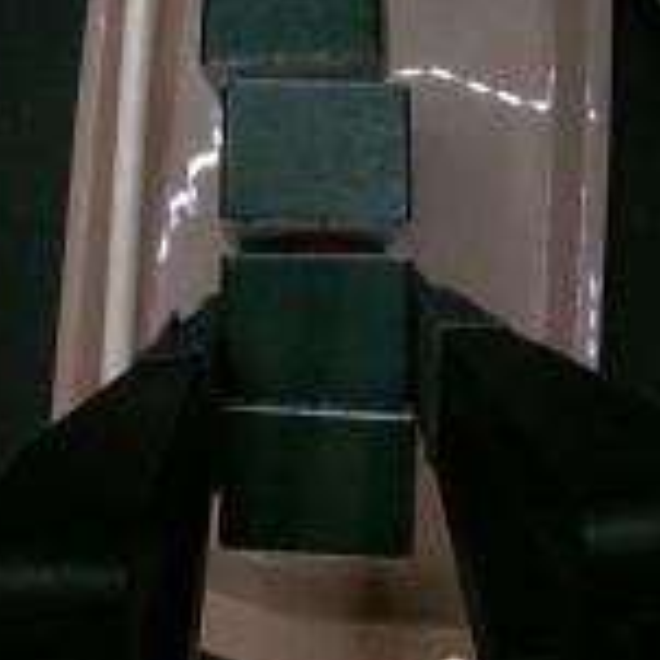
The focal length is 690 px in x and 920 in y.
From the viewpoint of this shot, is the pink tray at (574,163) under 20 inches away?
Yes
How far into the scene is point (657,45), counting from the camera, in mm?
Roughly 185 millimeters.
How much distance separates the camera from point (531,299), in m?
That's 0.187 meters.
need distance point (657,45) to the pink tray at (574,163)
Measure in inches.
Just about 1.3 inches.
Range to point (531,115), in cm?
Estimated at 18.9 centimeters.
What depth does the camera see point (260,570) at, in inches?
Roughly 7.7 inches from the viewpoint.
